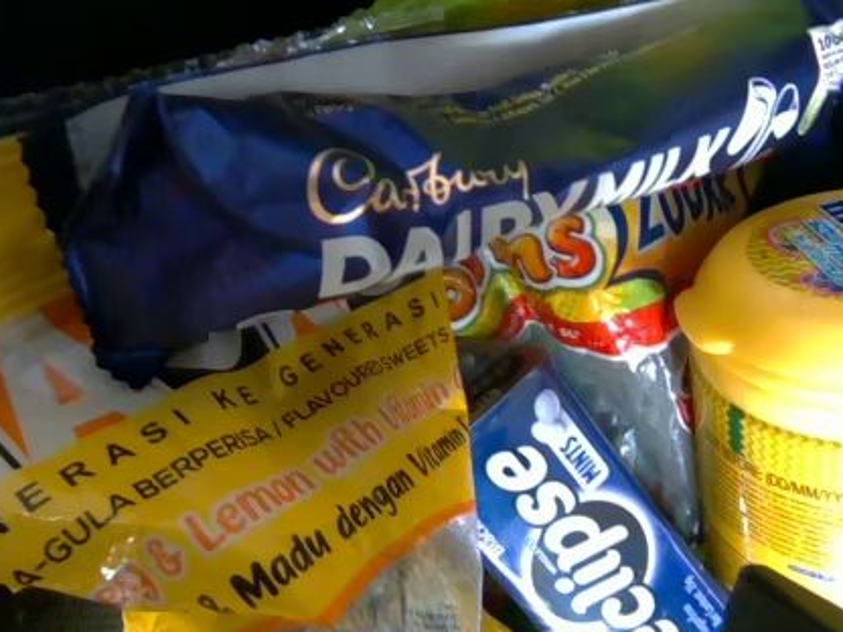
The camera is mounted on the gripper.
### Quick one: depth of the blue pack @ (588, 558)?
roughly 134 mm

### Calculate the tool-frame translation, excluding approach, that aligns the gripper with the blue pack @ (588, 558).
36 mm right, 22 mm down

